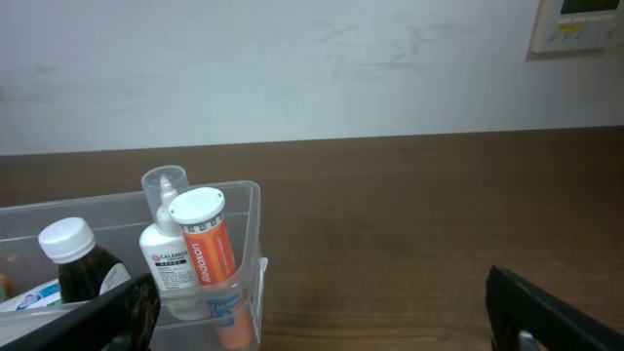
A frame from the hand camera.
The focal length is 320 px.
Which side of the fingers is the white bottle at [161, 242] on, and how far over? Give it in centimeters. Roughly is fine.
11 cm left to line up with the white bottle at [161, 242].
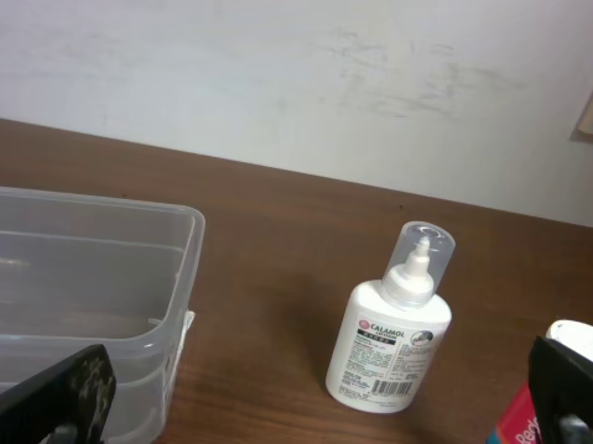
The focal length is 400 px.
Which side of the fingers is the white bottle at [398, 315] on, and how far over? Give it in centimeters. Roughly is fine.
5 cm right to line up with the white bottle at [398, 315].
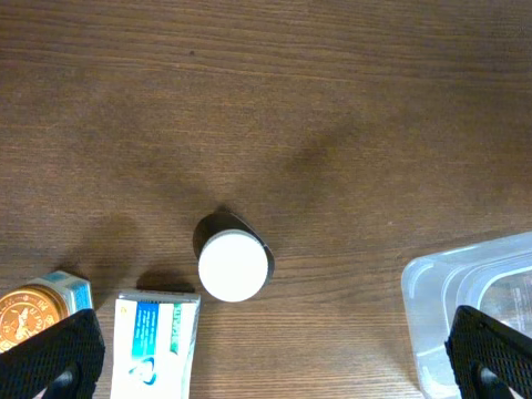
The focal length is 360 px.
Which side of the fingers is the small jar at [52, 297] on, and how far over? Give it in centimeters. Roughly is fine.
13 cm left to line up with the small jar at [52, 297].
